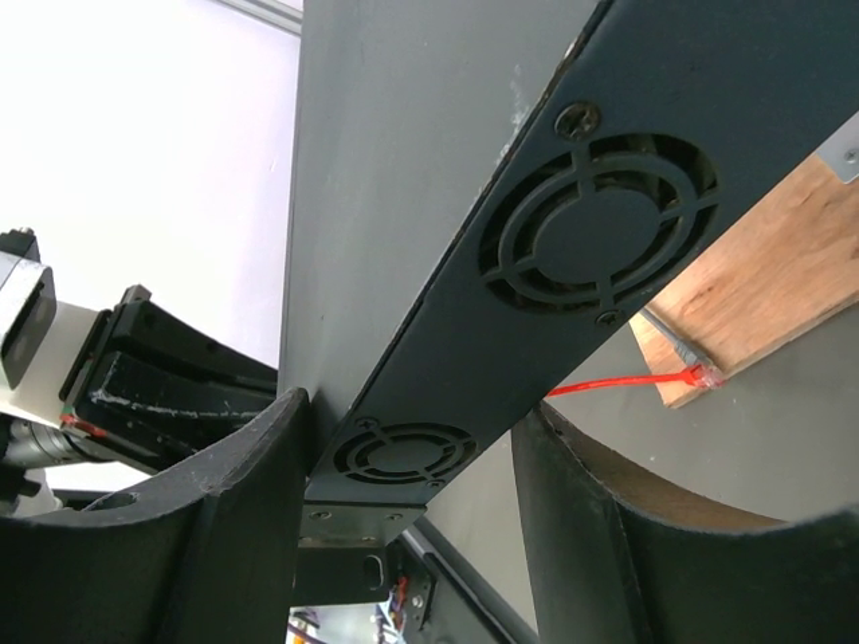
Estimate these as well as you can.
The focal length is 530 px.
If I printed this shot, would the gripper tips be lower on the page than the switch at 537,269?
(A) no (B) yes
(B)
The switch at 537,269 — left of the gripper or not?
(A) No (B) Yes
(A)
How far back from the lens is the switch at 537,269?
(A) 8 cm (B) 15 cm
(A)
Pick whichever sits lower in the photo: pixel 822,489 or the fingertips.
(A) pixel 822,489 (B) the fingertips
(A)
